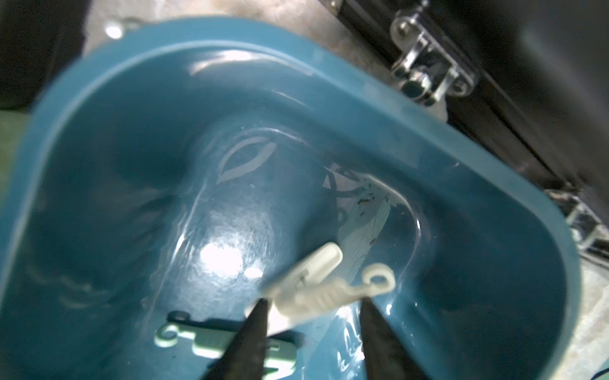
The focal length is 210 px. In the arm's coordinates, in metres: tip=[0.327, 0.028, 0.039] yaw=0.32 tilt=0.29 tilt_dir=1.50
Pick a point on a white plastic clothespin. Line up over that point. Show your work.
White plastic clothespin: at (313, 279)
Going straight down, the gripper lands at: (306, 274)
Error right in the picture ≈ 0.004 m
Error up in the picture ≈ -0.003 m
Picture right, in the arm's axes = (cos(yaw), sin(yaw)) = (cos(0.32), sin(0.32)) = (0.949, 0.315)
Picture up, in the arm's axes = (-sin(yaw), cos(yaw)) = (-0.315, 0.949)
Move = error right × picture right + error up × picture up = 0.004 × (0.949, 0.315) + (-0.003) × (-0.315, 0.949) = (0.005, -0.002) m
Target = tip + move = (0.327, 0.028) + (0.005, -0.002) = (0.332, 0.026) m
Distance to move = √(0.005² + (-0.002)²) = 0.005 m
Lined up before moving (within 0.02 m)? 0.005 < 0.02, so yes
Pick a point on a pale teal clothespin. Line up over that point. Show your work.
Pale teal clothespin: at (204, 338)
Going straight down, the gripper lands at: (306, 274)
Error right in the picture ≈ -0.058 m
Error up in the picture ≈ -0.035 m
Picture right, in the arm's axes = (cos(yaw), sin(yaw)) = (cos(0.32), sin(0.32)) = (0.949, 0.315)
Picture up, in the arm's axes = (-sin(yaw), cos(yaw)) = (-0.315, 0.949)
Move = error right × picture right + error up × picture up = -0.058 × (0.949, 0.315) + (-0.035) × (-0.315, 0.949) = (-0.044, -0.051) m
Target = tip + move = (0.327, 0.028) + (-0.044, -0.051) = (0.283, -0.023) m
Distance to move = √((-0.044)² + (-0.051)²) = 0.067 m
Lined up before moving (within 0.02 m)? 0.067 ≥ 0.02, so no
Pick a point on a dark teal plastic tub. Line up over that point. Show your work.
Dark teal plastic tub: at (99, 72)
Going straight down, the gripper lands at: (306, 274)
Error right in the picture ≈ -0.050 m
Error up in the picture ≈ 0.082 m
Picture right, in the arm's axes = (cos(yaw), sin(yaw)) = (cos(0.32), sin(0.32)) = (0.949, 0.315)
Picture up, in the arm's axes = (-sin(yaw), cos(yaw)) = (-0.315, 0.949)
Move = error right × picture right + error up × picture up = -0.050 × (0.949, 0.315) + 0.082 × (-0.315, 0.949) = (-0.073, 0.062) m
Target = tip + move = (0.327, 0.028) + (-0.073, 0.062) = (0.254, 0.090) m
Distance to move = √((-0.073)² + 0.062²) = 0.096 m
Lined up before moving (within 0.02 m)? 0.096 ≥ 0.02, so no
